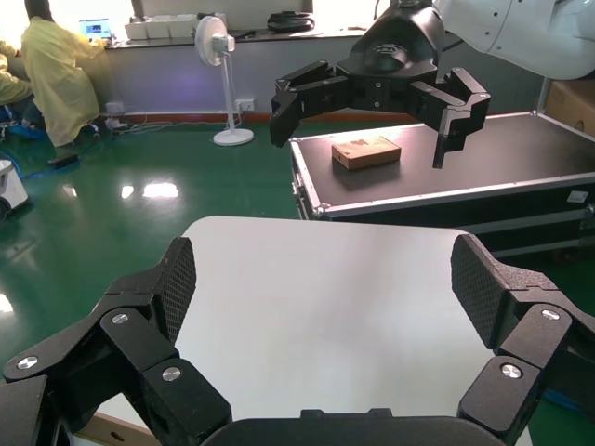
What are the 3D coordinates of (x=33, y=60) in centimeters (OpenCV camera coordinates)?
(-198.0, -122.0, 302.3)

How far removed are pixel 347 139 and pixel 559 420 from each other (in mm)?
1293

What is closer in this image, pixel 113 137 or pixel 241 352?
pixel 241 352

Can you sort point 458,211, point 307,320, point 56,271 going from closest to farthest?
point 307,320
point 458,211
point 56,271

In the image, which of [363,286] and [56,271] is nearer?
[363,286]

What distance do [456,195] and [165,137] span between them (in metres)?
2.737

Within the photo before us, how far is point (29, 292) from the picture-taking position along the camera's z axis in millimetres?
1814

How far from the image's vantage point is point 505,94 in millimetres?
3108

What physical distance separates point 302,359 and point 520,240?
1347mm

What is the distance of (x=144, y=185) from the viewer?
8.912 ft

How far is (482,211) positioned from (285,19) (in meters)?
2.517

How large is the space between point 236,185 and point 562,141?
185.3 centimetres

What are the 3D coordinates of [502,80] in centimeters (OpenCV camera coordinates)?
(155.3, -108.1, 305.9)

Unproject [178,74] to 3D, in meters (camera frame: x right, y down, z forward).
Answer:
(-1.029, -1.288, 3.515)

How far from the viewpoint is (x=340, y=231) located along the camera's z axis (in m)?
0.802

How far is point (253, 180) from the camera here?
281.4cm

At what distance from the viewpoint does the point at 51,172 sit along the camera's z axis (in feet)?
9.370

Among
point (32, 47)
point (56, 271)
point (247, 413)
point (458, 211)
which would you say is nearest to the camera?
point (247, 413)

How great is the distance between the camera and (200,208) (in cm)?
246.6

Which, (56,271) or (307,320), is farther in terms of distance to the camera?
(56,271)

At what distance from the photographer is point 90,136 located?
345.8cm

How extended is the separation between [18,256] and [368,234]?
1999 millimetres

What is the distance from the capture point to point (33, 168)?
291.7cm
